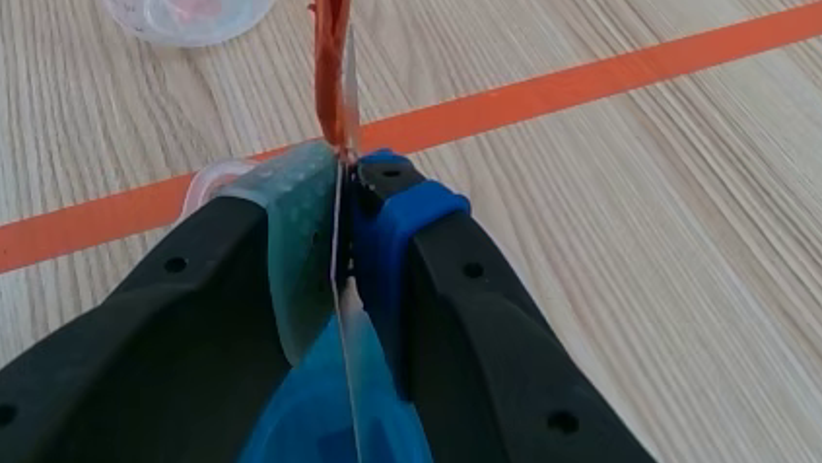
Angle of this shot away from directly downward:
32°
